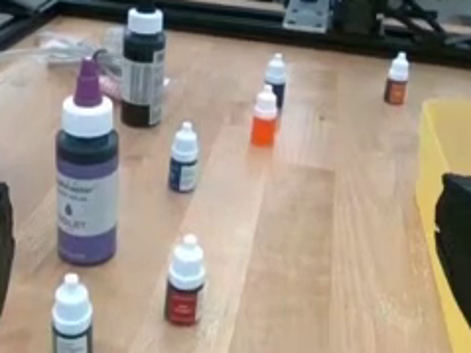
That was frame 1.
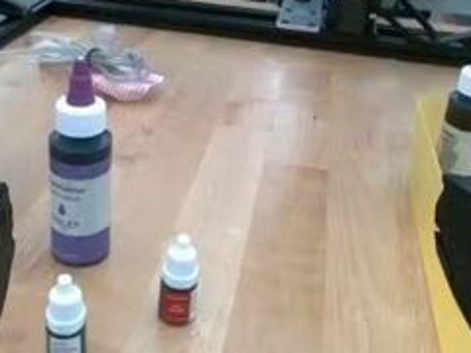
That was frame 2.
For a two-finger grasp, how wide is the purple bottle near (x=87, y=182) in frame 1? My estimate is 3.3 centimetres.
